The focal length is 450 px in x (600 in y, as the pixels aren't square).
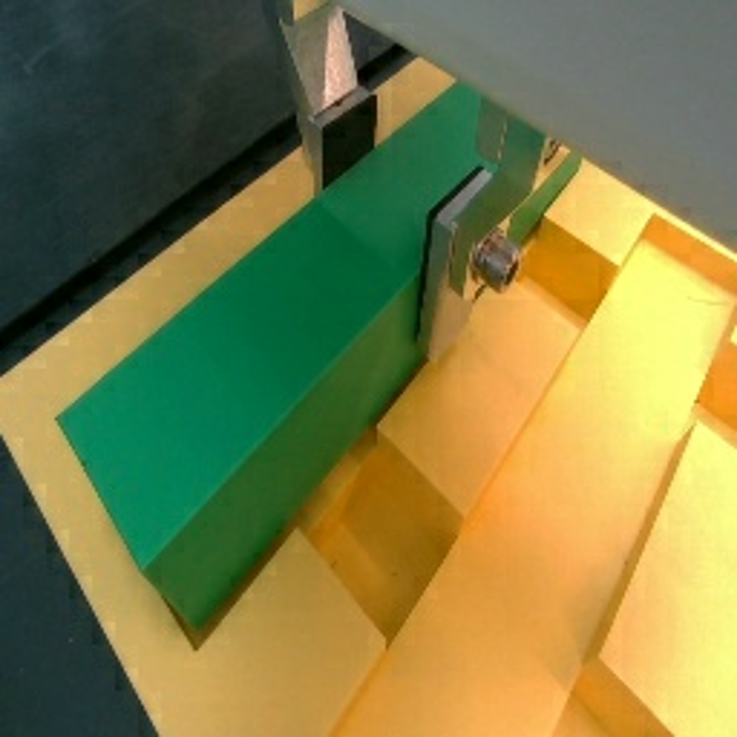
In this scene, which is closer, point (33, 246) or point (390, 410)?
point (390, 410)

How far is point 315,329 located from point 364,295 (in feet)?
0.05

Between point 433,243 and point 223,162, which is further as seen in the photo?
point 223,162

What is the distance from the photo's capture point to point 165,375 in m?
0.10

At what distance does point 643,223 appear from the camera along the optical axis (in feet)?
0.60

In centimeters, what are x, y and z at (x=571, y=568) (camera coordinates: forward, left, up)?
(12.9, -6.1, -4.3)

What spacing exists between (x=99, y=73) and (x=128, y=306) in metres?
0.14

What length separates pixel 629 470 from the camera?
14.3cm

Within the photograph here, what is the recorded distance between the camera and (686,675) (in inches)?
4.24

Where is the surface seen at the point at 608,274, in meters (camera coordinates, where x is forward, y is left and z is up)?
(0.174, -0.097, 0.028)

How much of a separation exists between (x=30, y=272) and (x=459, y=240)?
220 mm

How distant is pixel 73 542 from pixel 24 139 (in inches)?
7.03

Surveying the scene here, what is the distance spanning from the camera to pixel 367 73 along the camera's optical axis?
333 millimetres

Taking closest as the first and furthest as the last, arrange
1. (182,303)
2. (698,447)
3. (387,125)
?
(698,447) → (182,303) → (387,125)

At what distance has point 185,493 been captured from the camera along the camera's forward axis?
0.301 ft

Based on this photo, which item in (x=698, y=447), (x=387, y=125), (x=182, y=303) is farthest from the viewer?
(x=387, y=125)

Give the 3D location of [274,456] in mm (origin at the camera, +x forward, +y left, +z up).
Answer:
(104, 20, -15)

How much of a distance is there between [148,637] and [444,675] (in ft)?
0.25

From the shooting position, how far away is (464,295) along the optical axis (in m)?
0.12

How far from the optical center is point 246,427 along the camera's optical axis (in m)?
0.10

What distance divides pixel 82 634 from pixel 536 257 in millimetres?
208

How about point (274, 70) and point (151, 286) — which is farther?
point (274, 70)

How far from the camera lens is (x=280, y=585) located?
0.383 feet
